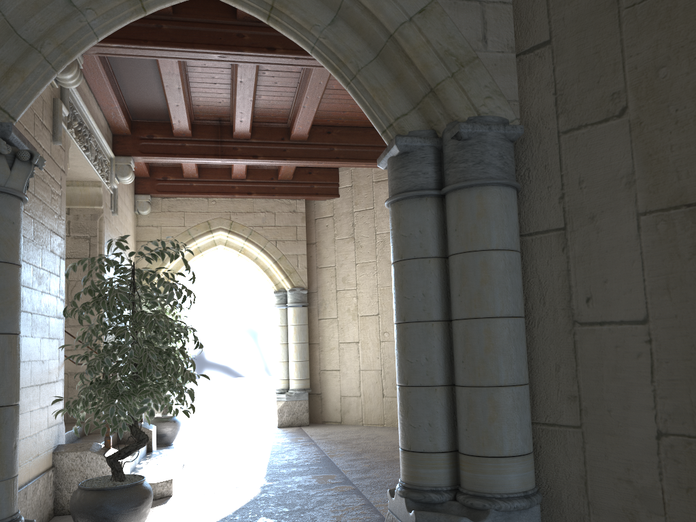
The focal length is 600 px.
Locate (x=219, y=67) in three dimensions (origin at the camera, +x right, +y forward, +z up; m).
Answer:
(-1.07, 5.03, 1.85)

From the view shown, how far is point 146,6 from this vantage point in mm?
2175

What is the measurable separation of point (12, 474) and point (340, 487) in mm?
2611

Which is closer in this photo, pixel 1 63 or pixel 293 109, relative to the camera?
pixel 1 63

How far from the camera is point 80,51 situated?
6.98 ft

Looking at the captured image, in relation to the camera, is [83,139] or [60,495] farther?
[83,139]

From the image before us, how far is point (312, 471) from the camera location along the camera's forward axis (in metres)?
4.80

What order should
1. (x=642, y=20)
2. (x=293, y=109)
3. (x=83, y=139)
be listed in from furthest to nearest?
(x=293, y=109) → (x=83, y=139) → (x=642, y=20)

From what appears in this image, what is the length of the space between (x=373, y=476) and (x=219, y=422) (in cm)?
434

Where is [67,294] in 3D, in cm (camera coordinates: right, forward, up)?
(-248, 533, -5)

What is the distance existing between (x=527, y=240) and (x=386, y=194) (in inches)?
213

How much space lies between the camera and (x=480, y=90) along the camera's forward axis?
215 centimetres

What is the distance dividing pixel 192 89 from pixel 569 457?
4.65m

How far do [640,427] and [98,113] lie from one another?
5034 mm

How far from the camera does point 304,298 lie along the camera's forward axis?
7.80 m

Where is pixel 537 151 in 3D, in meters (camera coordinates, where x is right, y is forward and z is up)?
(0.69, 2.19, 0.50)

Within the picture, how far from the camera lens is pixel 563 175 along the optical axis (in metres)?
2.10

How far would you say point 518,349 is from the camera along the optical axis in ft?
6.75

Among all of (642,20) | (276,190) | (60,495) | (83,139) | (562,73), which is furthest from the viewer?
(276,190)

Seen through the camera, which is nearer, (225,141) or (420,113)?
(420,113)

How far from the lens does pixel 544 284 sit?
7.05ft

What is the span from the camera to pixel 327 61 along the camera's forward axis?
7.51 ft

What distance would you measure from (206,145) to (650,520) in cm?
537
